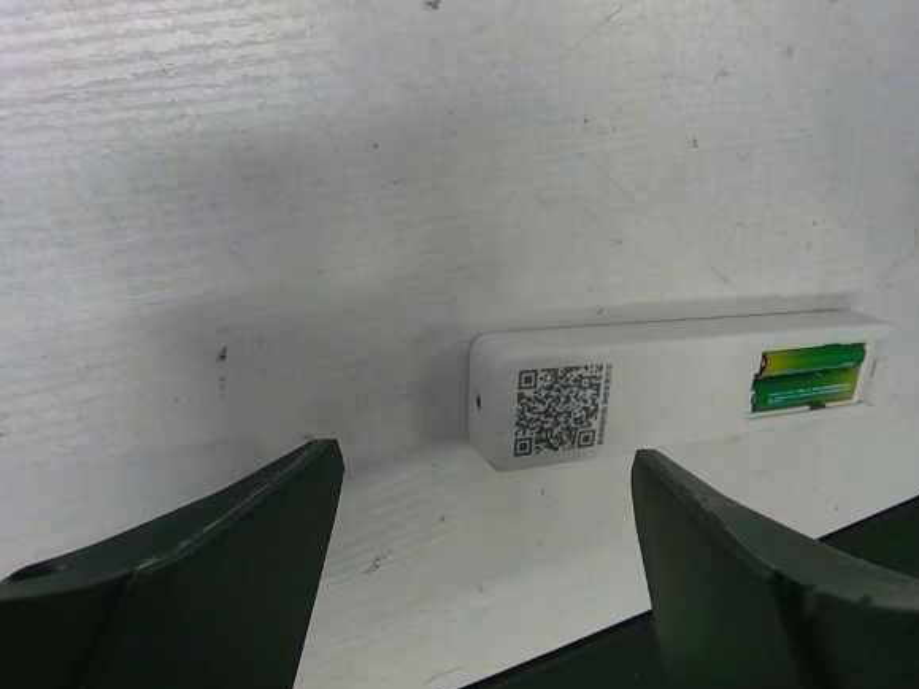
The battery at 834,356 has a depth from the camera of 20.8 centimetres.
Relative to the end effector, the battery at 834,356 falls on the right.
